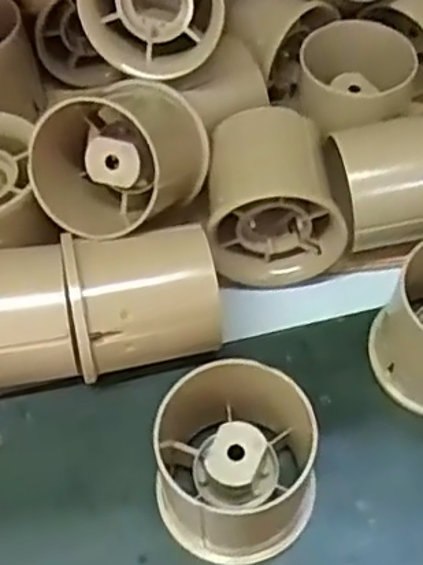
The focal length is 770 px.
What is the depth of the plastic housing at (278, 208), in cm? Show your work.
Edges: (277, 106), (277, 287)
Actual span ~ 7.5 cm
Span in the image = 287 - 106 = 181 px
Depth = focal length * actual span / span in the image = 770 * 7.5 / 181 = 31.9 cm
